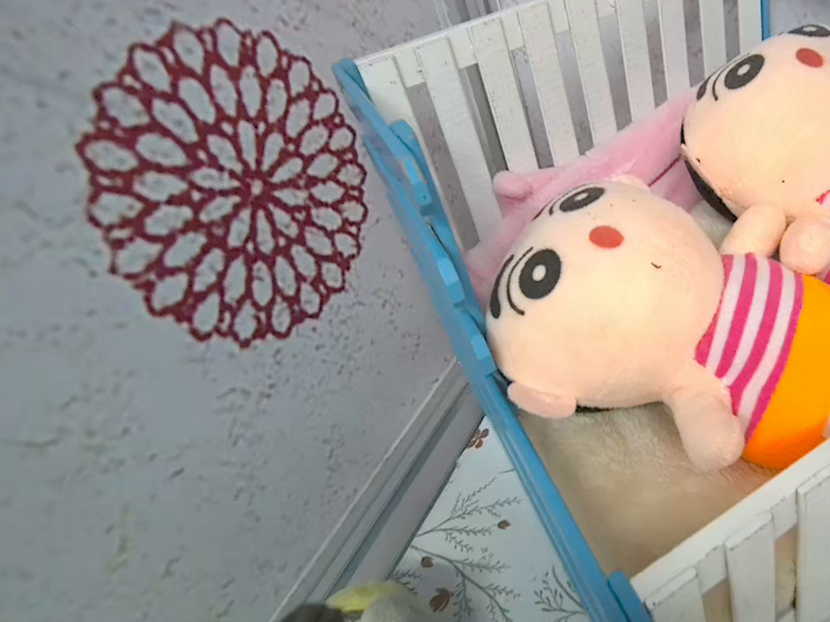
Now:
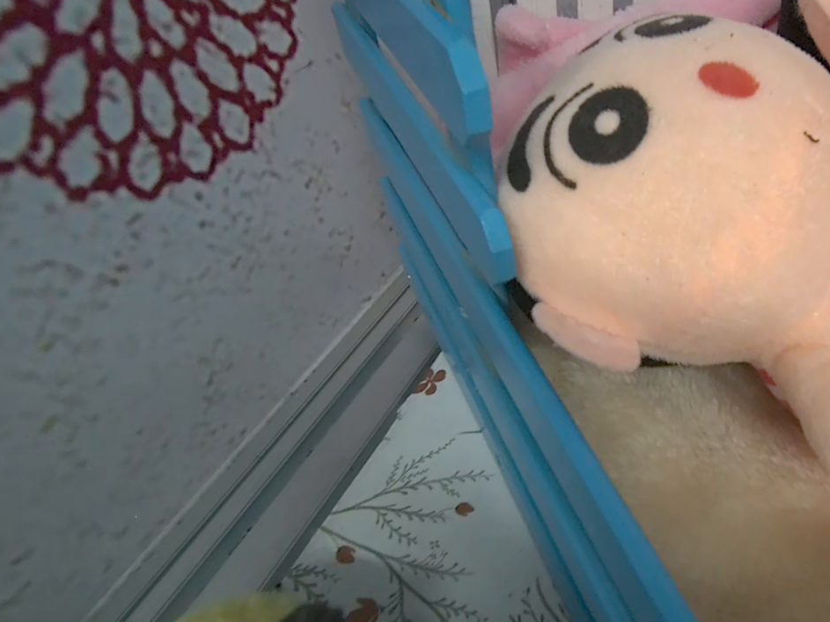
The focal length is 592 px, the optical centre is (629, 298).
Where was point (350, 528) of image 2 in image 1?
[429, 544]
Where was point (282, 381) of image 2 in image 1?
[379, 450]
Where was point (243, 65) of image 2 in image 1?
[334, 235]
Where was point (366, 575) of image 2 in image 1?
[441, 574]
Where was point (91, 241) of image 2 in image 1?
[254, 372]
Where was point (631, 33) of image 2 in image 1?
[557, 208]
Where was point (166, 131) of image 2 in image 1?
[291, 291]
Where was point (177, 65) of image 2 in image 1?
[294, 248]
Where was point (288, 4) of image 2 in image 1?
[359, 187]
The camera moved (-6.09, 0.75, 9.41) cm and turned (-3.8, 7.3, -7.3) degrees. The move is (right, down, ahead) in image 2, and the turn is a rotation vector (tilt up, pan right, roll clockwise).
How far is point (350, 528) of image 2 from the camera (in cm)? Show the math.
Match in image 1: (429, 544)
Lens distortion: small, but non-square pixels can throw off triangulation
Estimated depth ≈ 22.2 cm
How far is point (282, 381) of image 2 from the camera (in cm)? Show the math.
Match in image 1: (379, 450)
Lens distortion: small, but non-square pixels can throw off triangulation
Estimated depth ≈ 30.8 cm
